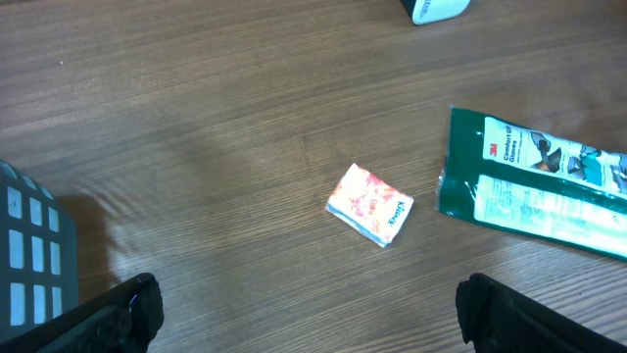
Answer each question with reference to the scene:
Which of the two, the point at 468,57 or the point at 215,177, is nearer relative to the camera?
the point at 215,177

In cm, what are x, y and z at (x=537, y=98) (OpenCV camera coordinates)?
(28.9, -10.2, 40.9)

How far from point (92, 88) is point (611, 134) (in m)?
0.64

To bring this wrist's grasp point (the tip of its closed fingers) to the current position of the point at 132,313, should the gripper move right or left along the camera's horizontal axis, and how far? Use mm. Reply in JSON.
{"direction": "left", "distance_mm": 46}

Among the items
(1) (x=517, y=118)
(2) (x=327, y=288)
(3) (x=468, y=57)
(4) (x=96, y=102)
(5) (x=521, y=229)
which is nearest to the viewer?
(2) (x=327, y=288)

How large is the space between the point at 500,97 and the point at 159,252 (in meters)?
0.44

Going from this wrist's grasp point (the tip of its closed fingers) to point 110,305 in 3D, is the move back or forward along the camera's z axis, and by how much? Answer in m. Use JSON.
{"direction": "back", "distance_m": 0.022}

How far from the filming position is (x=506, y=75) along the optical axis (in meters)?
0.42

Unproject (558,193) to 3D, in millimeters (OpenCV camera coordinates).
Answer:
(271, 18, 349)

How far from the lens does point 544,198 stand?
345 millimetres

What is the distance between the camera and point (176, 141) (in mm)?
354

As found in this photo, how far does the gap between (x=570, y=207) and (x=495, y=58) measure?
0.704 ft

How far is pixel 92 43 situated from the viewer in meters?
0.39

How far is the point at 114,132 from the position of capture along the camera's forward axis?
0.35m

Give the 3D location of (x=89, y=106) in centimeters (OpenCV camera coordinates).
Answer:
(-25.9, -8.2, 36.2)

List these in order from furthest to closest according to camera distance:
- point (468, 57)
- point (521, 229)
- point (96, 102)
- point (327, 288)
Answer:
point (468, 57) > point (96, 102) > point (521, 229) > point (327, 288)

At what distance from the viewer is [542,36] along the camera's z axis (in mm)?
448

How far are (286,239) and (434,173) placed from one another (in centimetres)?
18.2

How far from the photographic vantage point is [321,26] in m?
0.43

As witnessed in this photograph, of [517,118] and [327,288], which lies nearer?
[327,288]

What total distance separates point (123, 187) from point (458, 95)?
15.99 inches

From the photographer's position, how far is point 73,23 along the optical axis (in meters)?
0.40

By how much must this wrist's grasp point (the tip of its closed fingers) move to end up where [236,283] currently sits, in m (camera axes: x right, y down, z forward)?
(-0.074, 0.069, 0.211)

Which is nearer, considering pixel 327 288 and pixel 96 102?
pixel 327 288

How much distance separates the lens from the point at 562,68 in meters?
0.43

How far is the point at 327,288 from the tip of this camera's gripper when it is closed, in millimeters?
227

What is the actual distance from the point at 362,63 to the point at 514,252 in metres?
0.28
